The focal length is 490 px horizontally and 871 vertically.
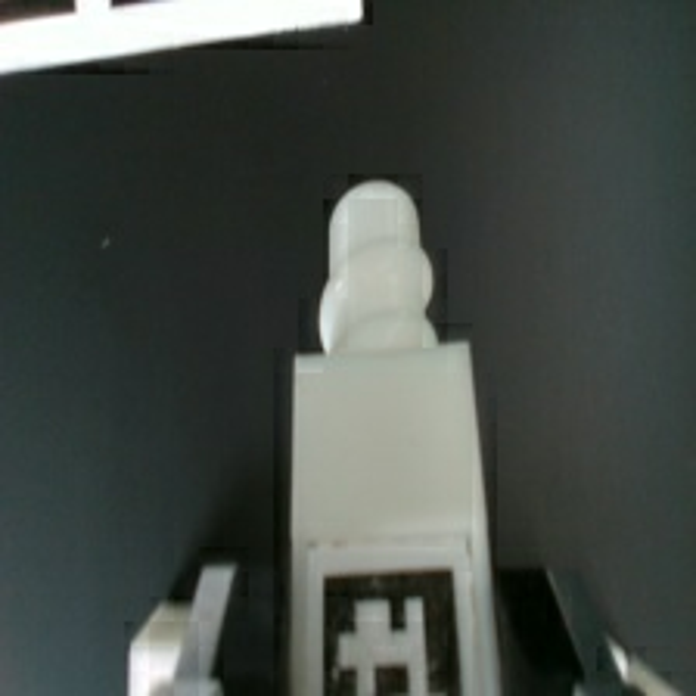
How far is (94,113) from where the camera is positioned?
19.3cm

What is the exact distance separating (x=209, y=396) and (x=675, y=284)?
0.193 meters

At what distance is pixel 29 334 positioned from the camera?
19.0cm

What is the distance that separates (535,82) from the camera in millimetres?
203

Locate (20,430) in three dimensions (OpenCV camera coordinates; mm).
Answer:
(-128, 19, 189)

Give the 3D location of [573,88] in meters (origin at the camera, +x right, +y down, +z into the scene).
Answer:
(0.091, -0.059, 0.203)

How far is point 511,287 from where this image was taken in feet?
0.658

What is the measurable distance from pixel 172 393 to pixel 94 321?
0.034 meters

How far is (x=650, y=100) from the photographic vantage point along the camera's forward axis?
20.6 cm

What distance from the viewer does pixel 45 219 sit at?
19.1cm

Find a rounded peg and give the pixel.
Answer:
[374, 250]

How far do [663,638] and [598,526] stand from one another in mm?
38

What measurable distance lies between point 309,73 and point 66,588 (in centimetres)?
14.7

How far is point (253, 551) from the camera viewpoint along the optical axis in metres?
0.192

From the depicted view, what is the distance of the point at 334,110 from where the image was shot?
0.197 meters
